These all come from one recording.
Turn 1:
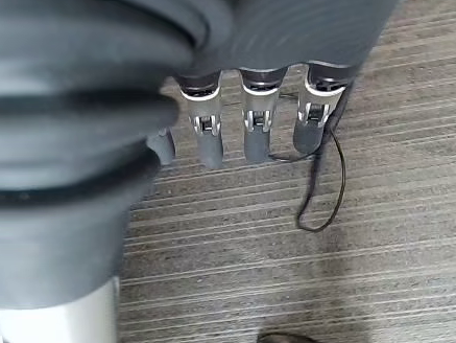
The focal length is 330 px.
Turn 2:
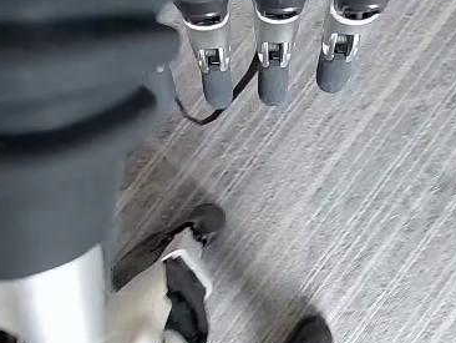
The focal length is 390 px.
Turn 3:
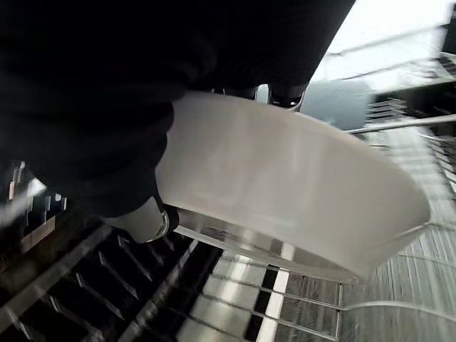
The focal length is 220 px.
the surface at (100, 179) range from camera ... 6.0 cm
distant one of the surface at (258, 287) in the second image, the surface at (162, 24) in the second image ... the surface at (258, 287) in the second image
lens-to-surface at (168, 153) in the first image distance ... 18.1 cm
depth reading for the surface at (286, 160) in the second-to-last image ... 60.1 cm
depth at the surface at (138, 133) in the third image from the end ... 6.2 cm
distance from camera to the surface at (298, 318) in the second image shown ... 62.7 cm
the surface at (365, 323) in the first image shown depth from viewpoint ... 54.9 cm
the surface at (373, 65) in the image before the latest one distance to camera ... 59.6 cm
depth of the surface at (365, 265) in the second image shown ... 62.8 cm
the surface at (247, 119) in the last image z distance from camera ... 7.4 cm
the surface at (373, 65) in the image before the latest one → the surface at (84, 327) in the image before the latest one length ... 57.5 cm
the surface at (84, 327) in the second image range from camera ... 13.8 cm
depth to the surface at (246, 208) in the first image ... 61.0 cm
